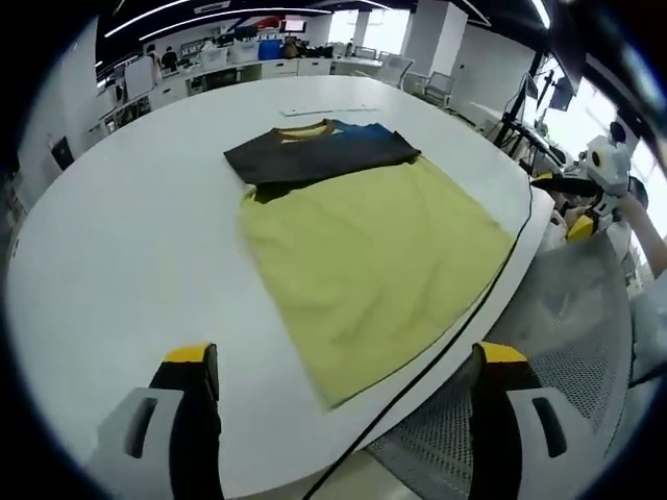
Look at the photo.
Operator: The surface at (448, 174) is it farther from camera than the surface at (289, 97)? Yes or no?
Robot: No
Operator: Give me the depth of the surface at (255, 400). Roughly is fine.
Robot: 135 mm from the camera.
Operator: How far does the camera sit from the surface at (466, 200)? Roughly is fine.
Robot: Its depth is about 335 mm.
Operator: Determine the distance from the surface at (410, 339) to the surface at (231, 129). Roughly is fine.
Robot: Approximately 507 mm.
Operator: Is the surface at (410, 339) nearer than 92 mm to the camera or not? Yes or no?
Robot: No
